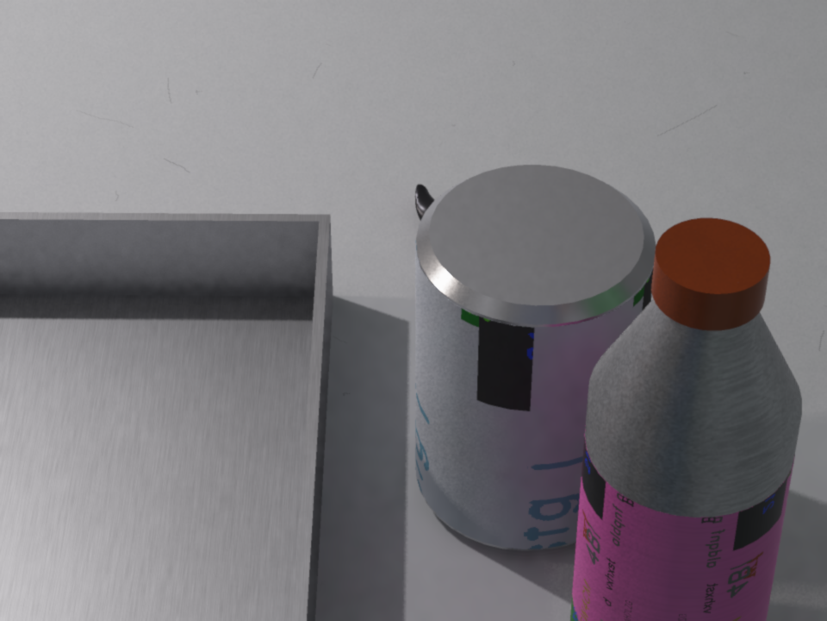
Question: Distance of the bottle at <688, 442> from the lens? Round it. Use a full sentence.
Answer: In this image, the depth of the bottle at <688, 442> is roughly 23in.

Question: What distance separates the can at <519, 343> from the camera? Round it. Use a full sentence.
Answer: From where the picture was taken, the can at <519, 343> is about 25in away.

Question: Camera distance of pixel <594, 459>? Round it. Use a full sentence.
Answer: The distance from the camera to pixel <594, 459> comes out to 24in.

Question: How far back is pixel <797, 502> relative to pixel <694, 614>, as seen by the camera? Round it. Use a full sentence.
Answer: The distance from the camera to pixel <797, 502> minus the distance to pixel <694, 614> comes out to 4in.

Question: is pixel <423, 143> behind pixel <617, 512> depth-wise
Answer: Yes

